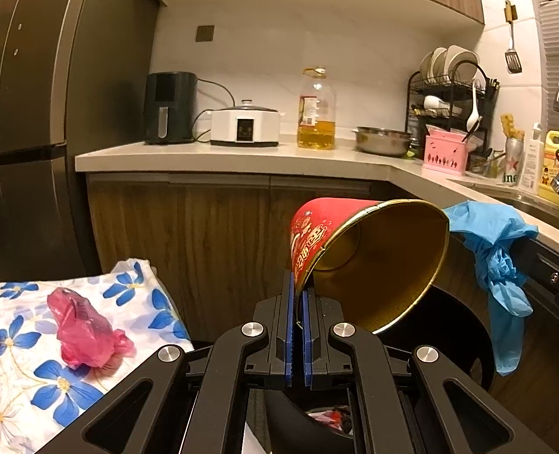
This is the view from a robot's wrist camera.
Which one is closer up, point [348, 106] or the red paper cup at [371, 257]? The red paper cup at [371, 257]
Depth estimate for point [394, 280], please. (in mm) 135 mm
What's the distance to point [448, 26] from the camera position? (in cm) 84.0 cm
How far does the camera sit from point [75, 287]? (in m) 0.339 m
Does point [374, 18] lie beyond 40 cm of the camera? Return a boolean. True
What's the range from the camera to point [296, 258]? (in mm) 119 mm
